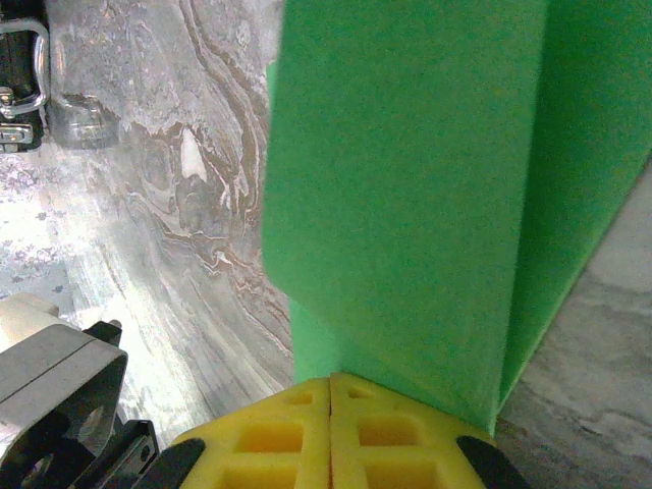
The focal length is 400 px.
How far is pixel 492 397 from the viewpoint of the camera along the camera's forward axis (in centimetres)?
6.4

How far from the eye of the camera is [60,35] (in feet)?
0.894

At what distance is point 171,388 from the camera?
0.233 meters

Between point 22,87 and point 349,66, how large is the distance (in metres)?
0.395

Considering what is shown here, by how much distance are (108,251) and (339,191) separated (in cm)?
27.4

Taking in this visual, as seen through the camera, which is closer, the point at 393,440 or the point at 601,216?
the point at 601,216

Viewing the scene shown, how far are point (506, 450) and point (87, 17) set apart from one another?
0.264m

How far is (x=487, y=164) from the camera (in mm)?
57

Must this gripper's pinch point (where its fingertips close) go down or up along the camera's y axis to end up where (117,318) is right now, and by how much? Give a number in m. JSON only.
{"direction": "down", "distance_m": 0.025}

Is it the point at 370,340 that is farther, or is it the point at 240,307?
the point at 240,307

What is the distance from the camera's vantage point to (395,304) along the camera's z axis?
75mm

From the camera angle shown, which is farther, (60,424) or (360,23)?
(60,424)

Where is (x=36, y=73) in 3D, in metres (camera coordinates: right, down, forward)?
(-0.245, -0.144, 0.332)

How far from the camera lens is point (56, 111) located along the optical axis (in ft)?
1.154

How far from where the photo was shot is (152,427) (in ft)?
0.572

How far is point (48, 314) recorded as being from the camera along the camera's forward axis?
121mm

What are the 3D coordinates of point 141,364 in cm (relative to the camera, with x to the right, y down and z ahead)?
(-13.6, 8.7, 28.8)

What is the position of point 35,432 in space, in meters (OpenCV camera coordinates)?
(-0.071, 0.046, 0.096)

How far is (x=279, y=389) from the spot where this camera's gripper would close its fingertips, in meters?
0.036

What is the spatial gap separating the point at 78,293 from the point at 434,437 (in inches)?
22.58

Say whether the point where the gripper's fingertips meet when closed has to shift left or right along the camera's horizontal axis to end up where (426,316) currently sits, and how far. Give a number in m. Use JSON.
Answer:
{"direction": "right", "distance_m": 0.016}

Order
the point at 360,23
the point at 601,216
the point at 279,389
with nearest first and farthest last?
1. the point at 601,216
2. the point at 360,23
3. the point at 279,389

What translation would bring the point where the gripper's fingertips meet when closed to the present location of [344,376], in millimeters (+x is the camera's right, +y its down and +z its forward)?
(3, -6, -5)

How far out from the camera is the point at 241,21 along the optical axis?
98 millimetres

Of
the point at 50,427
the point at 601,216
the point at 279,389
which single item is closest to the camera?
the point at 601,216

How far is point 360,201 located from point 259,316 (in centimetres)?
6.3

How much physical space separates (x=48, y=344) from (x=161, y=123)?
0.297 ft
